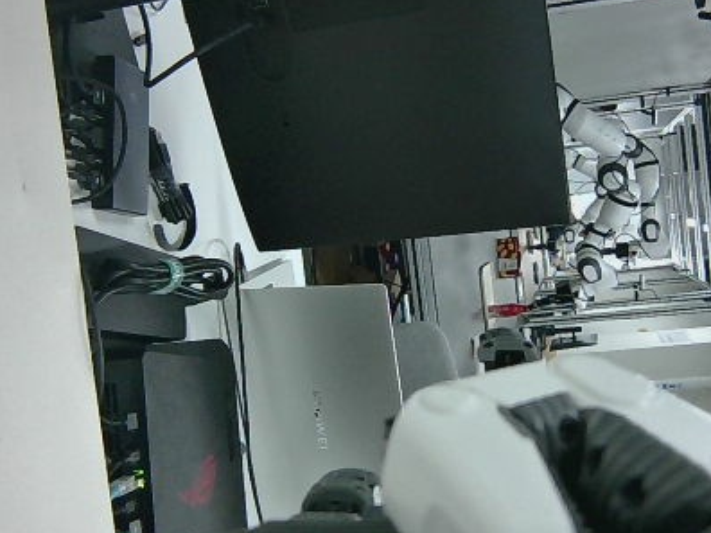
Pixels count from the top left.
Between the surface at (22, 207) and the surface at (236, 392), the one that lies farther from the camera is the surface at (236, 392).
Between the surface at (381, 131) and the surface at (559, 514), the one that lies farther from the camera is the surface at (381, 131).
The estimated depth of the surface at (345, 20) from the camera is 746 mm.
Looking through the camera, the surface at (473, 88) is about 727 mm away.
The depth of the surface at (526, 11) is 684 mm.
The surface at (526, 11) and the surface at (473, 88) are 81 mm apart.
